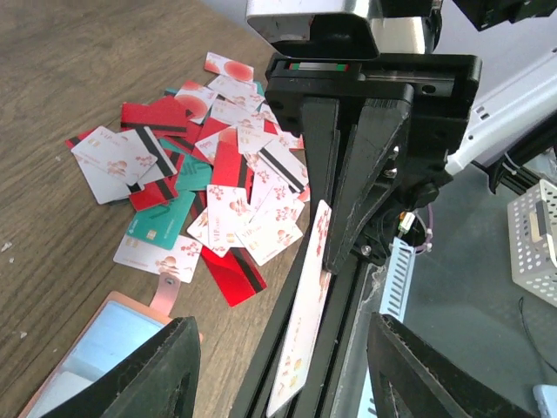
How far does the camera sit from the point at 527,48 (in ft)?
1.871

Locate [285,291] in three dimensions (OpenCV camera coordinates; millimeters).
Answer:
(4, 98, 423)

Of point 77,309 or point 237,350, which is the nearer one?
point 77,309

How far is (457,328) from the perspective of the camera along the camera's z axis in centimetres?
49.3

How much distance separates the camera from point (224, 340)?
1.198 feet

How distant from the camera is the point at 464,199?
671 millimetres

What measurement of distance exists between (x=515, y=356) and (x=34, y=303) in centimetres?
62.9

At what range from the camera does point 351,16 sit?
4.21 inches

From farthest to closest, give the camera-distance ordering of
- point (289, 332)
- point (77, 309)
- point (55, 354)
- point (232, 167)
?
point (232, 167) → point (77, 309) → point (55, 354) → point (289, 332)

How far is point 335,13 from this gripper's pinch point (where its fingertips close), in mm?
99

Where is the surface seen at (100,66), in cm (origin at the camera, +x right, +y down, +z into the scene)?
(-26.5, -21.2, 49.2)

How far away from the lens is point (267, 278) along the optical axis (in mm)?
423

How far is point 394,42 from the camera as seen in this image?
0.161m

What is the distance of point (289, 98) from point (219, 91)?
42.6 cm

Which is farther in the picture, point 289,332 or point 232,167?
point 232,167

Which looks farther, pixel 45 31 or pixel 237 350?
pixel 45 31

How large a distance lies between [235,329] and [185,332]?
0.312 meters

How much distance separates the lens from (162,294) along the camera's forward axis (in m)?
0.361

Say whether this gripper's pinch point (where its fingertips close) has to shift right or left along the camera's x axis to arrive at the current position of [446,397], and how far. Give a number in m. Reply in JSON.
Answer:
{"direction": "right", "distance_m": 0.026}

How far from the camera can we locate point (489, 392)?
55 millimetres

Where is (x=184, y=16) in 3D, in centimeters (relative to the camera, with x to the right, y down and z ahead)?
(-18.2, -36.8, 63.4)

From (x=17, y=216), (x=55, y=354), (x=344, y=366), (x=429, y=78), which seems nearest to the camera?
(x=429, y=78)

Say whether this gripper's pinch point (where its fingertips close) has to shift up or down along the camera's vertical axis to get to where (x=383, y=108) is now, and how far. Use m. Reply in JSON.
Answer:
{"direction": "up", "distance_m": 0.079}

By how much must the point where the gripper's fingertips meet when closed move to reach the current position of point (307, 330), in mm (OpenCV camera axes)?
(11, 17, 54)

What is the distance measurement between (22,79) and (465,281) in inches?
27.61

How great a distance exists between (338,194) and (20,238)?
0.344 m

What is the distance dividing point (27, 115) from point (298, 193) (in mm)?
361
